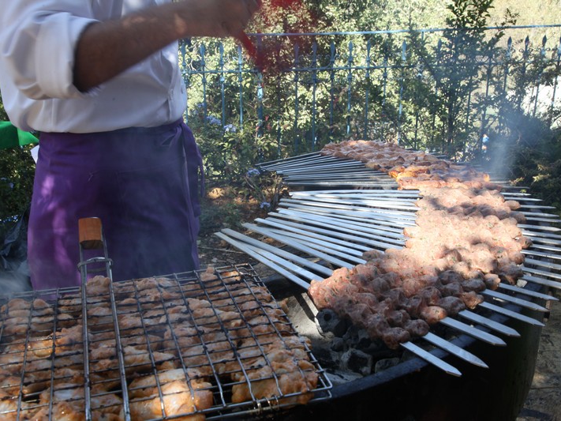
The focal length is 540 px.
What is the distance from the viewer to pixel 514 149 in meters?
7.60

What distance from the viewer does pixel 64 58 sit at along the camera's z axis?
187 centimetres

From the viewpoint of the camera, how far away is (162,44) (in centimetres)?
190

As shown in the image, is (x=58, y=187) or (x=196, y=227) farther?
(x=196, y=227)

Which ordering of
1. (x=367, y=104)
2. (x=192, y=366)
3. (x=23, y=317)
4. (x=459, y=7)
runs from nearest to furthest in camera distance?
(x=192, y=366) → (x=23, y=317) → (x=459, y=7) → (x=367, y=104)

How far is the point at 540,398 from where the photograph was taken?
412 cm

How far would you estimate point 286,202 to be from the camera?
13.4 ft

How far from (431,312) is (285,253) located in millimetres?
981

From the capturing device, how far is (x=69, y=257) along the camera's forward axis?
8.86 feet

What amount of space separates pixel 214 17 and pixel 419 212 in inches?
84.7

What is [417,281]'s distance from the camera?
259 cm

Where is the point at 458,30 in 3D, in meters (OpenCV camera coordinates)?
(2.53, -2.55, 7.67)

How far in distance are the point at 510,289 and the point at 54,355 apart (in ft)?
6.66

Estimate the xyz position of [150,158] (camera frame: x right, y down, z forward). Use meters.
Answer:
(-0.66, -0.27, 2.75)

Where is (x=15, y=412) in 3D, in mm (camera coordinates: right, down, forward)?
(-701, 534, 1423)

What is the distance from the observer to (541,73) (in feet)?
27.3

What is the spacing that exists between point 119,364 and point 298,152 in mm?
7690

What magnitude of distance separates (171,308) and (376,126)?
8.08 meters

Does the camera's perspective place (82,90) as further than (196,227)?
No

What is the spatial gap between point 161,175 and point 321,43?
782 centimetres

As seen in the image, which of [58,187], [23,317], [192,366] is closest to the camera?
[192,366]

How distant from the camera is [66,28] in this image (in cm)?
188
